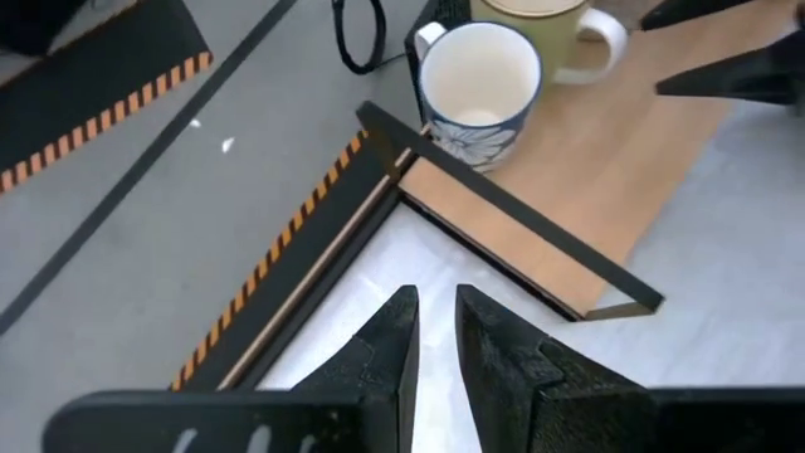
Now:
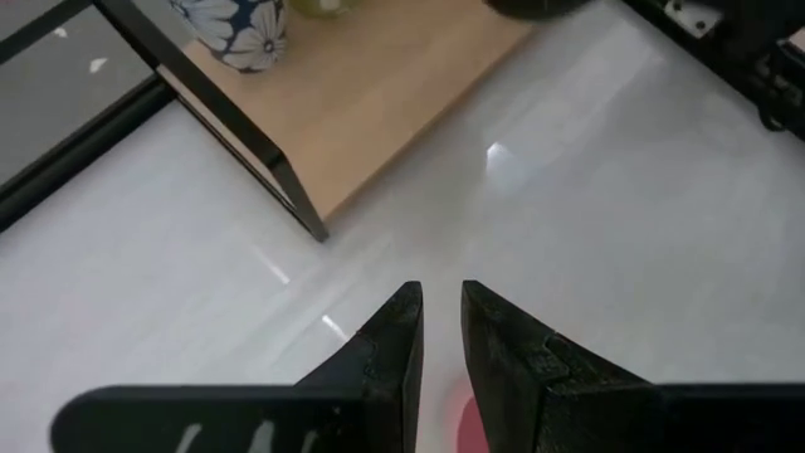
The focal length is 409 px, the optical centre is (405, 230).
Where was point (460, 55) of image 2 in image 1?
[689, 113]
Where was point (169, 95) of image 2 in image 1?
[398, 199]
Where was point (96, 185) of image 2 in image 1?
[354, 293]
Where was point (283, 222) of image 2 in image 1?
[531, 304]
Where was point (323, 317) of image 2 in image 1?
hidden
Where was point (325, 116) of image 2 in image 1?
[568, 202]
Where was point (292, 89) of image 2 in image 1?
[529, 181]
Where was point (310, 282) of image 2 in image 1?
hidden
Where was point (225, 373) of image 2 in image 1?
out of view
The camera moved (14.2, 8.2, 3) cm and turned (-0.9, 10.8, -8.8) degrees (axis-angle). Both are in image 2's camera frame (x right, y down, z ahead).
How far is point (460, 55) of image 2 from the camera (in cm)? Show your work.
Match in image 1: (689, 113)
Lens distortion: small
With the camera's turn undone = (689, 113) rotated by (0.9, -10.8, 8.8) degrees = (601, 153)
Disparity in x = 601 - 460 = 141 px
Pixels from centre = 601 - 405 = 196 px
Depth = (focal length * move right - pixels from centre * move ahead) / disparity = (409 * 14.2 - 196 * 3) / 141 = (5807.8 - 588) / 141 = 5219.8 / 141 = 37.0 cm
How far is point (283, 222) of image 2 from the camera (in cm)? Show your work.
Match in image 1: (531, 304)
Lens distortion: small
With the camera's turn undone = (531, 304) rotated by (0.9, -10.8, 8.8) degrees = (439, 307)
Disparity in x = 439 - 283 = 156 px
Pixels from centre = 439 - 405 = 34 px
Depth = (focal length * move right - pixels from centre * move ahead) / disparity = (409 * 14.2 - 34 * 3) / 156 = (5807.8 - 102) / 156 = 5705.8 / 156 = 36.6 cm
